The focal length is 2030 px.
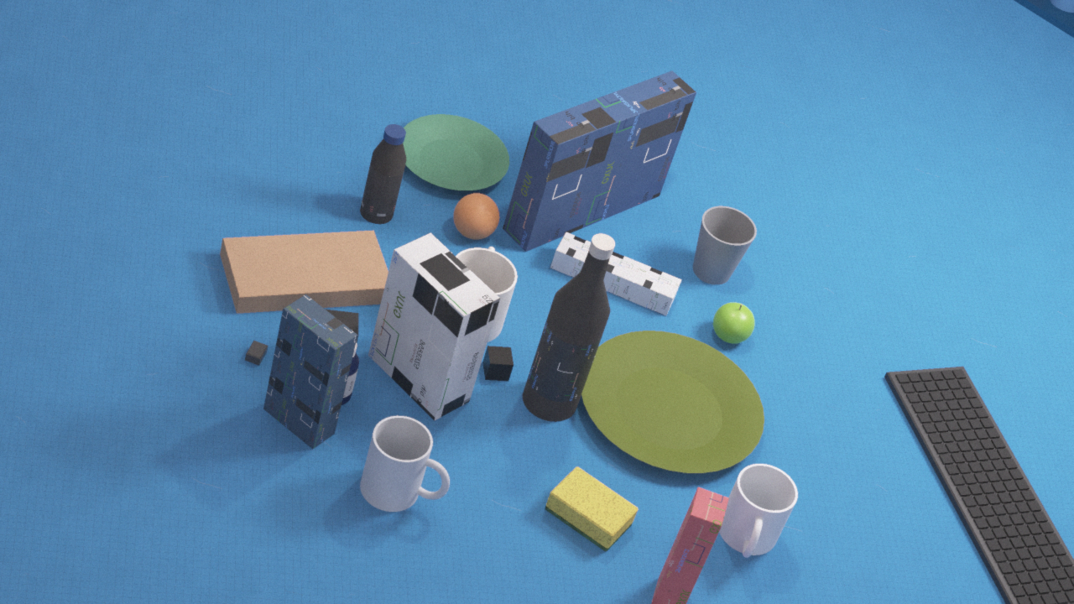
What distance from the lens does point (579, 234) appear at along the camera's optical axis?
9.868ft

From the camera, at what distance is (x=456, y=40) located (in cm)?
327.4

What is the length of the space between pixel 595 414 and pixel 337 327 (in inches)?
16.37

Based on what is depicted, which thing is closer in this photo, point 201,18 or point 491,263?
point 491,263

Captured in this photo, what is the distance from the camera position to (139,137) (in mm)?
2942

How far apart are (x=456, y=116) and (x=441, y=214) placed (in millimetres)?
205

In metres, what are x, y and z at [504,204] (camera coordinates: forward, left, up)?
(3.018, 0.048, 0.146)

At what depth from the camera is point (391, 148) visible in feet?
9.311

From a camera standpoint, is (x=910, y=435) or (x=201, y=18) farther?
(x=201, y=18)

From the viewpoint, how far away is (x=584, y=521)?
8.464 ft

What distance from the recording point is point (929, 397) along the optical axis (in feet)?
9.524

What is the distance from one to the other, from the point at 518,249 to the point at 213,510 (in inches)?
26.76

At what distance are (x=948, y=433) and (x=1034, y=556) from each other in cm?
22.4

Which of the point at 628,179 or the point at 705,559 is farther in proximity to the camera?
the point at 628,179

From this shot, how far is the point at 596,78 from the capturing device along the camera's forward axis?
3.287 meters

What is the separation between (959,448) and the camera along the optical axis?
9.336 feet

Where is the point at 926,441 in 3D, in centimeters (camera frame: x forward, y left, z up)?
(284.2, -54.7, -19.6)
